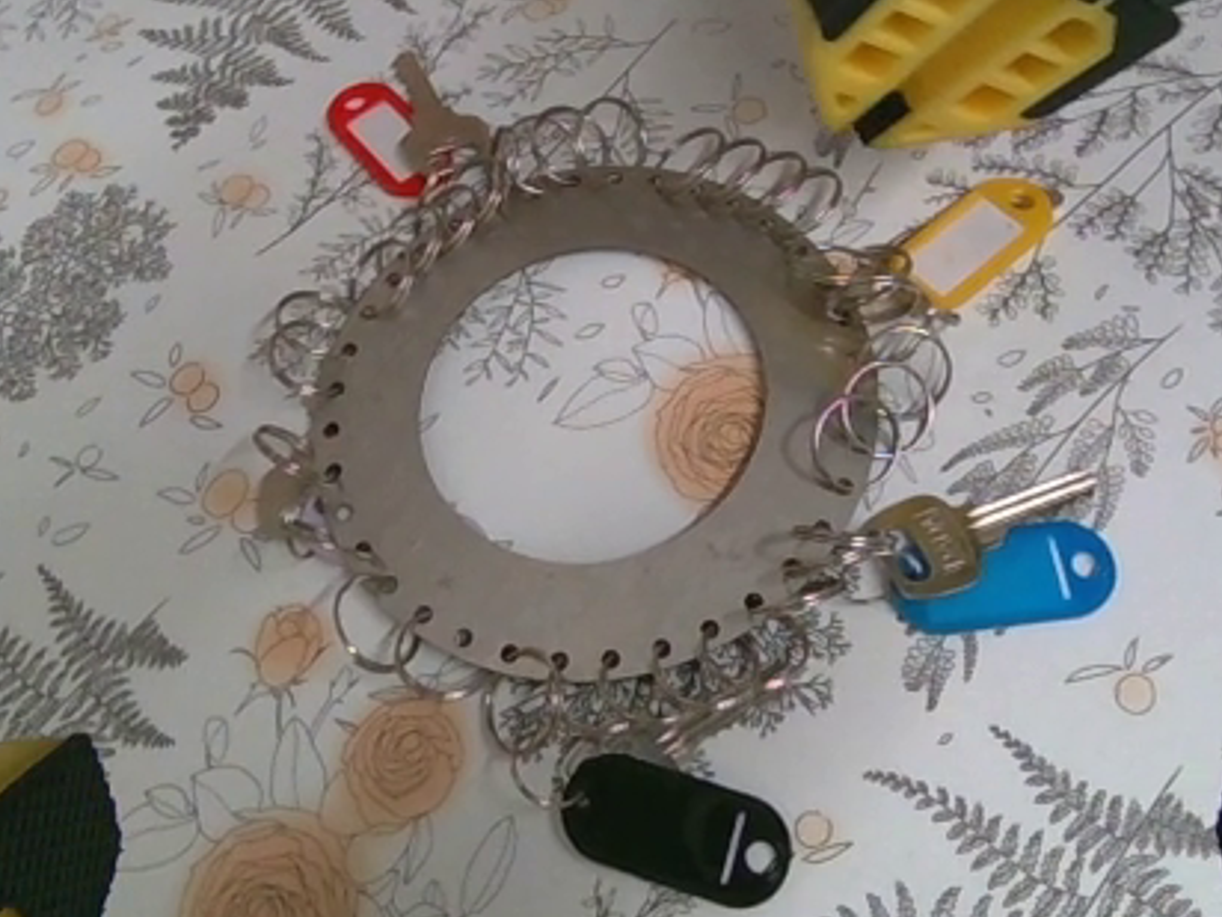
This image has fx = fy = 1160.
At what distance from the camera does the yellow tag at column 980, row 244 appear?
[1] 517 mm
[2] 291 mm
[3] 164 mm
2
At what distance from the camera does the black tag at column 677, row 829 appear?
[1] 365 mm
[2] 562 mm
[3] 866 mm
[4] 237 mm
4
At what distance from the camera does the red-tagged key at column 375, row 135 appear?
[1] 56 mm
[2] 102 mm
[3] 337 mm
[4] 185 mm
3
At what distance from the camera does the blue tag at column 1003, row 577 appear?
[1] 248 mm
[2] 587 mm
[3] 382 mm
1
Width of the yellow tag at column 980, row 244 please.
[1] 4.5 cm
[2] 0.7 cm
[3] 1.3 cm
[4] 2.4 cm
4
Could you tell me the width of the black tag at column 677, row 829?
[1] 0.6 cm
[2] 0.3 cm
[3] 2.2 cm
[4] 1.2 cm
3
